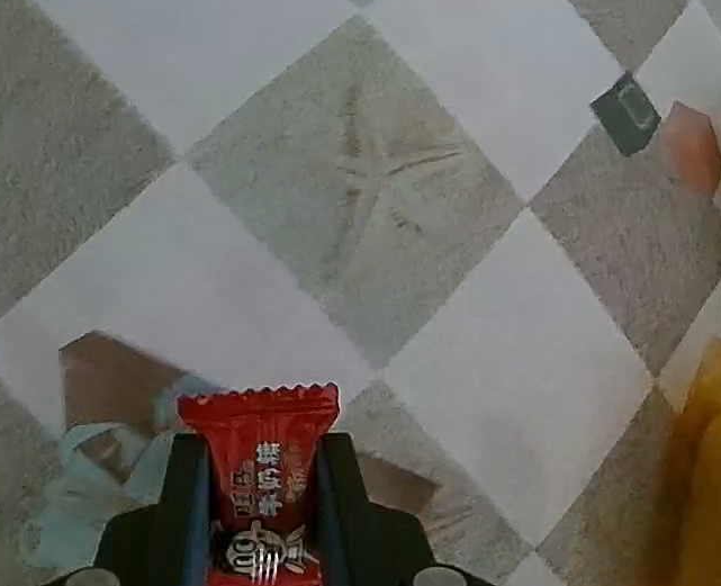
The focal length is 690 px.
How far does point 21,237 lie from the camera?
0.132 metres

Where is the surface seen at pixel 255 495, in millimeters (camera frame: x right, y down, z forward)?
(-16, 33, 109)

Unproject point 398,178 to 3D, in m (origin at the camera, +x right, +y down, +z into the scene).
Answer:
(0.009, -0.027, 0.163)

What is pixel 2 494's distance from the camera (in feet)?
0.410

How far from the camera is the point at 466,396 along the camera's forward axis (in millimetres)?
165

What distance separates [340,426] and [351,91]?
7.9 centimetres

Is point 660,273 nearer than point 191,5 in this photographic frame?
No

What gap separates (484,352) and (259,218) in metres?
0.064

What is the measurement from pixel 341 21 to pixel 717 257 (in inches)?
5.43

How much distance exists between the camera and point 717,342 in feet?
0.653

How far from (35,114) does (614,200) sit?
6.03 inches

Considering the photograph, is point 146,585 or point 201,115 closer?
point 146,585

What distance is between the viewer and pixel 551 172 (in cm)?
18.0

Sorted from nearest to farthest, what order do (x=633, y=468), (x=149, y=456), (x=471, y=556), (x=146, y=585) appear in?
1. (x=146, y=585)
2. (x=149, y=456)
3. (x=471, y=556)
4. (x=633, y=468)

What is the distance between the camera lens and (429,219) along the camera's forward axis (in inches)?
6.51

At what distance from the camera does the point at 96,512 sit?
5.19 inches

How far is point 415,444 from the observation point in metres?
0.159

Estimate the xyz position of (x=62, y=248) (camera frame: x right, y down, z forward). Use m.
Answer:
(-0.062, -0.009, 0.134)

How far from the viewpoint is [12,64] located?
13.3cm

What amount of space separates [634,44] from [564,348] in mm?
101

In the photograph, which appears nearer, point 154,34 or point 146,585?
point 146,585

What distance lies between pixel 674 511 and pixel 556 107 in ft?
0.406

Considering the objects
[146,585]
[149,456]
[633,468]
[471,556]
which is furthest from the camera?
[633,468]
